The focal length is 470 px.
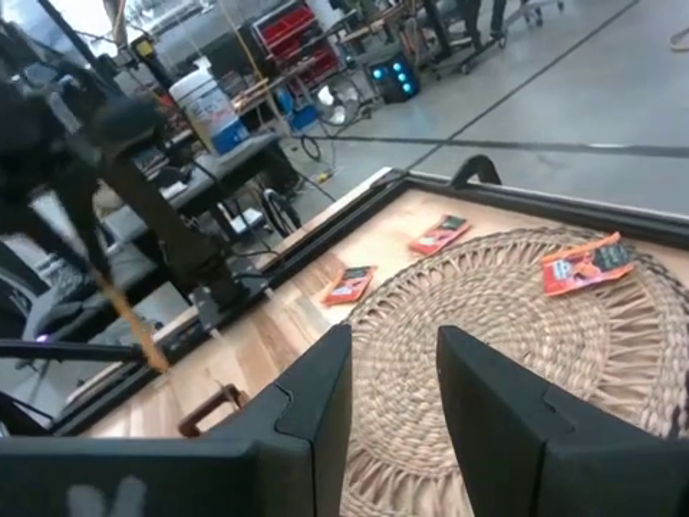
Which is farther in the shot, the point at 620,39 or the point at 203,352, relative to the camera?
the point at 620,39

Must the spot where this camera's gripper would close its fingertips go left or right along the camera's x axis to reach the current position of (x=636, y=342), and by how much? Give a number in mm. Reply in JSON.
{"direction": "right", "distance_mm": 212}

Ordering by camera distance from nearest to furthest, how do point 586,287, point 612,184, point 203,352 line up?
point 586,287
point 203,352
point 612,184

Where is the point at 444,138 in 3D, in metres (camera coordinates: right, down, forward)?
(0.790, -0.948, 3.690)

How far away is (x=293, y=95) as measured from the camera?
5.258 m

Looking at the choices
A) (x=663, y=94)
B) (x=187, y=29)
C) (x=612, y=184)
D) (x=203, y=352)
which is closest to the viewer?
(x=203, y=352)

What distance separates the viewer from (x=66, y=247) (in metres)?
0.307

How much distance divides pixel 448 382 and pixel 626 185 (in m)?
2.438

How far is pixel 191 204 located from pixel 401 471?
91.5cm

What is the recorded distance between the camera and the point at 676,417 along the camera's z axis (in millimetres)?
292

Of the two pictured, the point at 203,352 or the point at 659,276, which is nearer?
the point at 659,276

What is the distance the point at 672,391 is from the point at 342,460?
1.039 ft

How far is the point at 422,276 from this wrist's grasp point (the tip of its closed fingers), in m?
0.481

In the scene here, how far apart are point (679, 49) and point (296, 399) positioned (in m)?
3.914

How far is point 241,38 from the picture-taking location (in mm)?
4513

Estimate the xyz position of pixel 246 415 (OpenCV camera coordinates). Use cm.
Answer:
(-1.4, 2.2, 6.6)

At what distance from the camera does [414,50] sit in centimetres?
523.4

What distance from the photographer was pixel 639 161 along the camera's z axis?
224.1 cm

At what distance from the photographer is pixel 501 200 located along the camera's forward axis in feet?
2.037

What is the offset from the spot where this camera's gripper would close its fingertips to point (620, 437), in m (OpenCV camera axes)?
(0.023, 0.003, -0.051)

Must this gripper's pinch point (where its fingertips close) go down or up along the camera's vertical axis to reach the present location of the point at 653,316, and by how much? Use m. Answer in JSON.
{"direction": "down", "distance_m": 0.026}

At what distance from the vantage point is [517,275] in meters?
0.490

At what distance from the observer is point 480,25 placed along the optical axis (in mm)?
5050

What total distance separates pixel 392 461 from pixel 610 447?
366 millimetres

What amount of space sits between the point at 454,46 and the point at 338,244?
16.923 ft

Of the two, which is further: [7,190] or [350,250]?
[350,250]

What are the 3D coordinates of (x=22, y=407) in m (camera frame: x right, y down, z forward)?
(-0.486, 0.224, 0.703)
